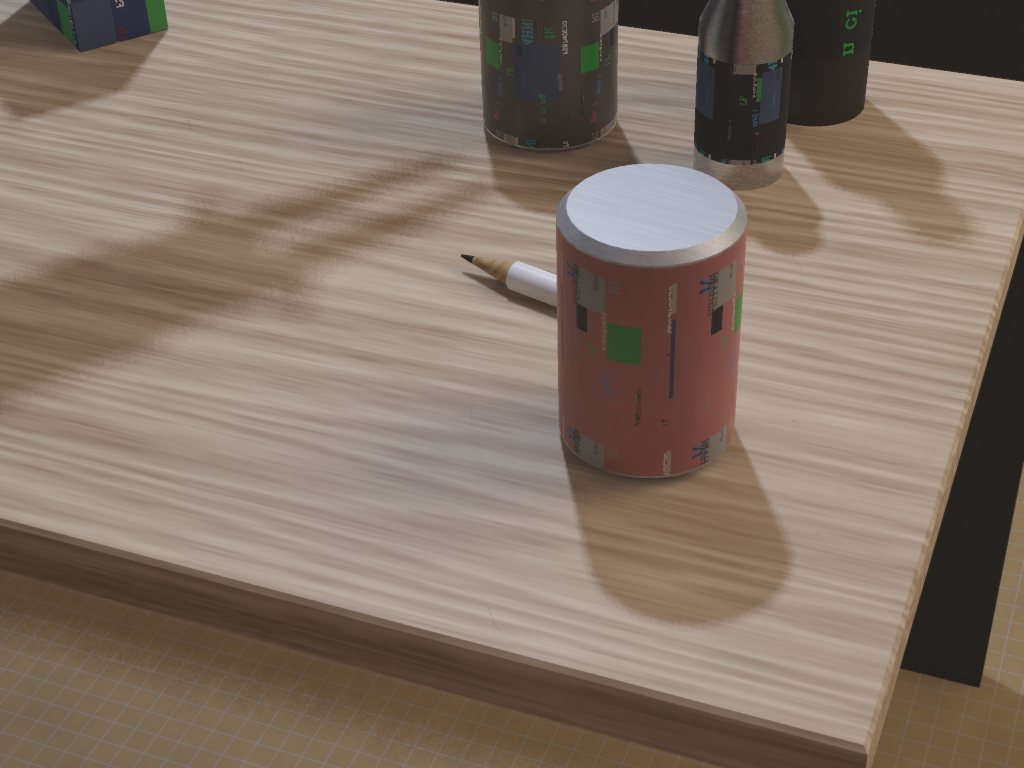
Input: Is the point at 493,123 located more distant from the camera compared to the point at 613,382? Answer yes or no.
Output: yes
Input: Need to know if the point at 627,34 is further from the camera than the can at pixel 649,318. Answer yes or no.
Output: yes
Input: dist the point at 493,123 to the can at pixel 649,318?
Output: 0.31 meters
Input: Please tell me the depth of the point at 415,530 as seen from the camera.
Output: 0.68 meters
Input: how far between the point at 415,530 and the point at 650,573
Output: 0.10 meters
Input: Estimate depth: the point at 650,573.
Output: 0.66 meters
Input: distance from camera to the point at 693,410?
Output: 0.68 meters
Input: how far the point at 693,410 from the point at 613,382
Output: 0.04 meters
